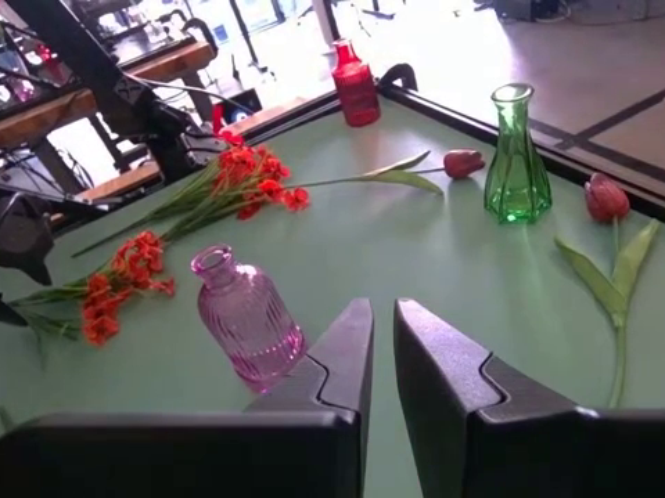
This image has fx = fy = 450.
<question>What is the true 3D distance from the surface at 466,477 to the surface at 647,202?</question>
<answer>427mm</answer>
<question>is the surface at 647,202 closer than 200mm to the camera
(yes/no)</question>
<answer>No</answer>
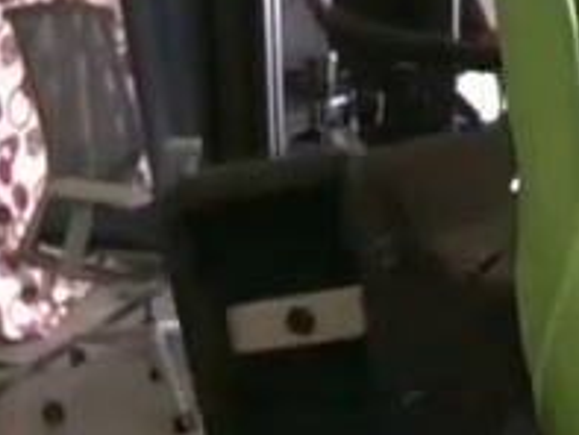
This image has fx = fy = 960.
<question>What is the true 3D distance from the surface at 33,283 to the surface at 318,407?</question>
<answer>3373mm</answer>
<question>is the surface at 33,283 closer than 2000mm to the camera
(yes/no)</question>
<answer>No</answer>
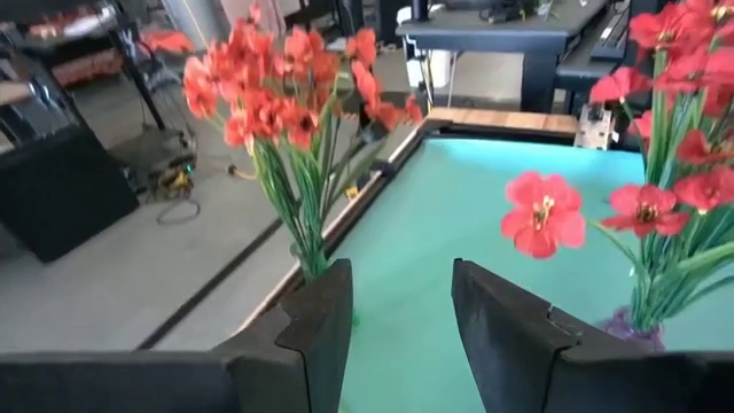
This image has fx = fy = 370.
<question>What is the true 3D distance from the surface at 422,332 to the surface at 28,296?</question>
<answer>2364mm</answer>
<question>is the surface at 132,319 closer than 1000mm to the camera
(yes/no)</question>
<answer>No</answer>
